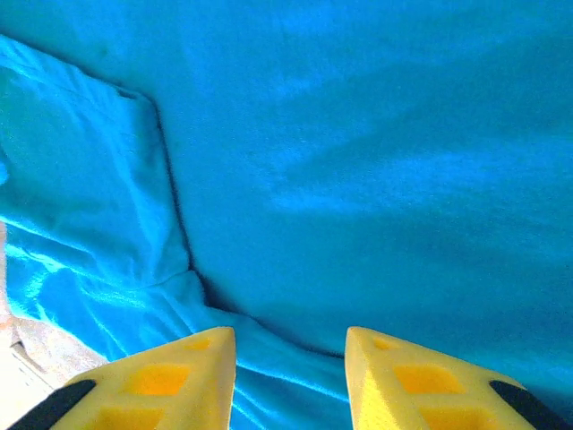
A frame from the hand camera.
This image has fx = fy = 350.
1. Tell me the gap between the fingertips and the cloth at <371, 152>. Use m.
0.058
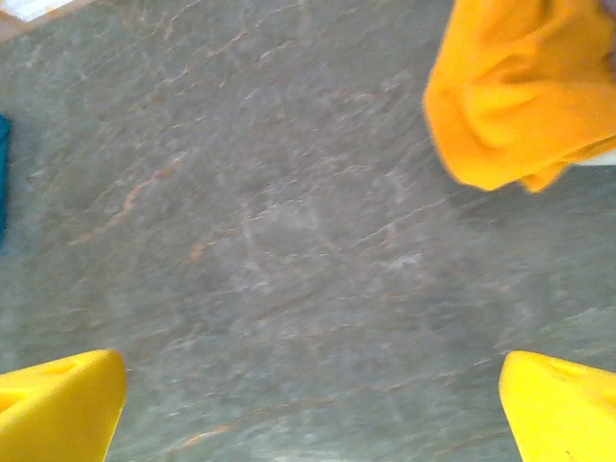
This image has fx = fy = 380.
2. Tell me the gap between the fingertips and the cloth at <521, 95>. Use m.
0.166
